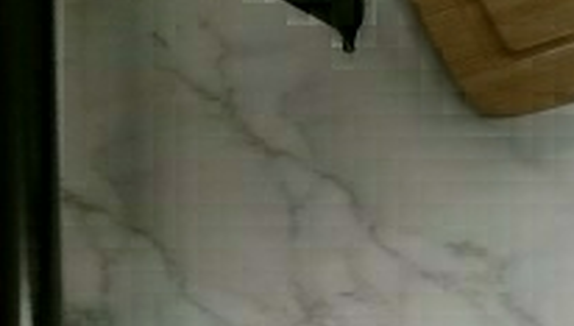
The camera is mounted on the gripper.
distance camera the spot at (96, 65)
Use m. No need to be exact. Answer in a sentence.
The camera sees the spot at (96, 65) at a depth of 0.40 m.
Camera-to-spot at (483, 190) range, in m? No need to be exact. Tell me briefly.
The depth at the spot at (483, 190) is 0.36 m.
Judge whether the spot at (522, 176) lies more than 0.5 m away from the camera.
no
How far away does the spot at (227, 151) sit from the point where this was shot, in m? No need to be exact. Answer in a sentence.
In camera coordinates, the spot at (227, 151) has a depth of 0.38 m.
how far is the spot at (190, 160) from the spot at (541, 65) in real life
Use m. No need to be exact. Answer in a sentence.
The 3D distance between the spot at (541, 65) and the spot at (190, 160) comes to 0.16 m.
